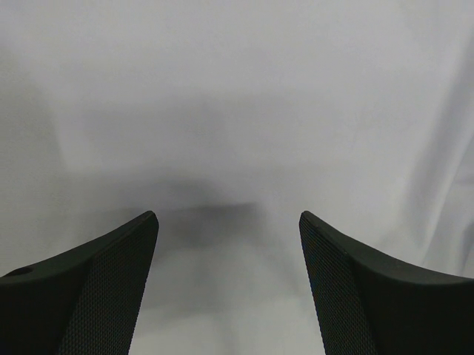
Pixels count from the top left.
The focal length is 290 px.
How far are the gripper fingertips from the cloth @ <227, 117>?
approx. 5.7 cm
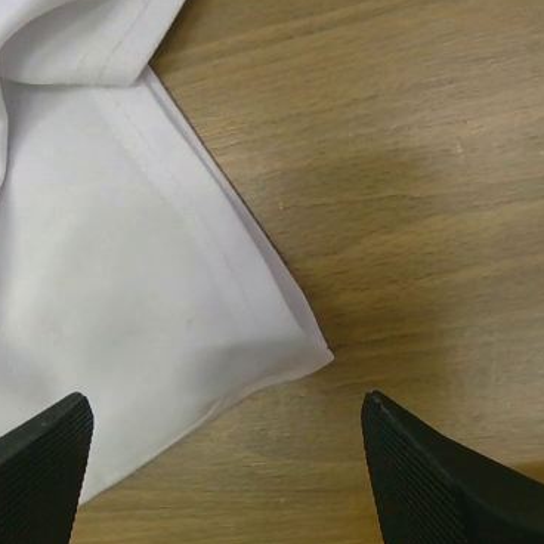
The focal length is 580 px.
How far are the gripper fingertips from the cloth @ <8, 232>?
approx. 11.3 cm
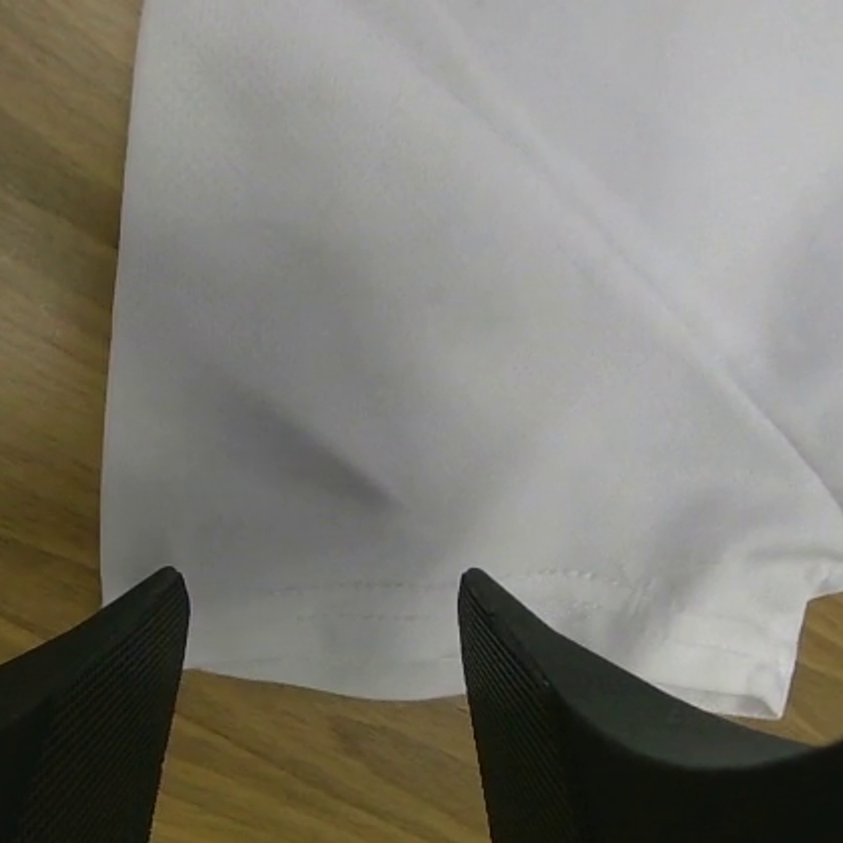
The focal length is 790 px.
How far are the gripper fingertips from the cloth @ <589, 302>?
approx. 7.7 cm
